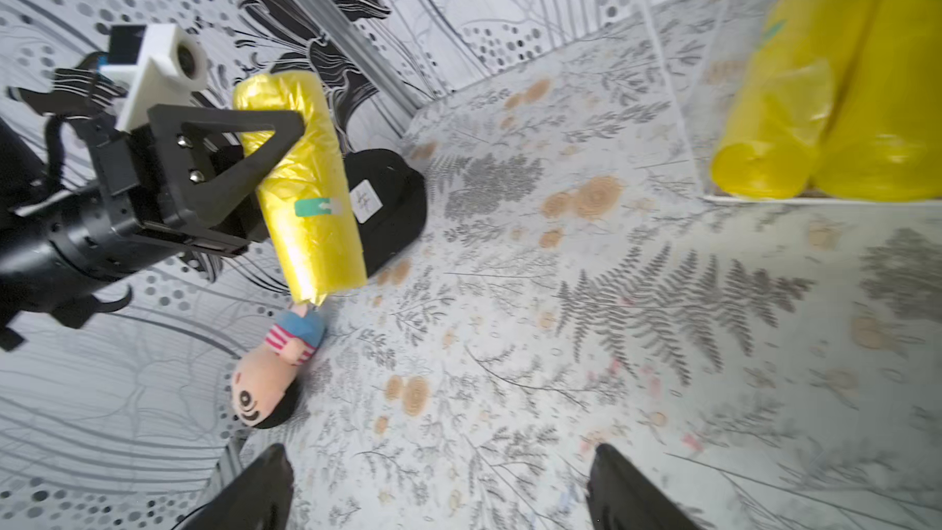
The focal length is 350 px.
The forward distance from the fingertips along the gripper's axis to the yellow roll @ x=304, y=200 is 13.7 cm.
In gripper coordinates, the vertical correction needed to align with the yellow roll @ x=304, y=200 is 2.7 cm up.
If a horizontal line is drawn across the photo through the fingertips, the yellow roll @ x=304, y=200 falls above it.
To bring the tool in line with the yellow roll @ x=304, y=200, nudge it left.
